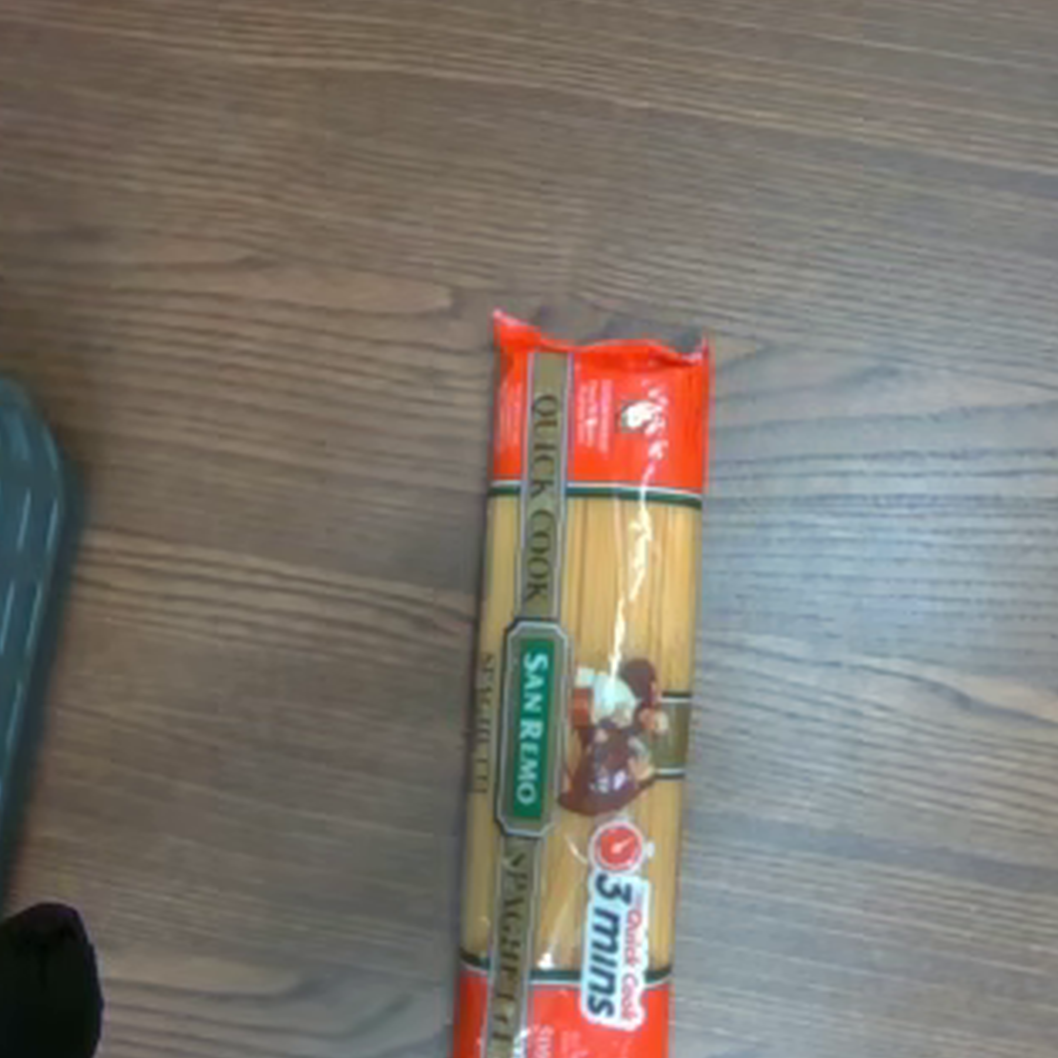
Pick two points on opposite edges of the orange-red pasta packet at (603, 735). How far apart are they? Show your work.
Actual size ≈ 8.1 cm
Opposite edges: (474, 728), (685, 741)
Size in the image = sqrt((685 - 474)^2 + (741 - 728)^2) = 211 px
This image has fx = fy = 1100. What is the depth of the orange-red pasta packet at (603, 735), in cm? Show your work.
Depth = focal length * actual size / size in the image = 1100 * 8.1 / 211 = 42.2 cm
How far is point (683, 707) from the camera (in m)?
0.425
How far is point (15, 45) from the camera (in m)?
0.454
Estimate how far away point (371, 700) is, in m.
0.443
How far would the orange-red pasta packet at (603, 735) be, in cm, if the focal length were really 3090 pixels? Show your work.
Depth = focal length * actual size / size in the image = 3090 * 8.1 / 211 = 118.6 cm
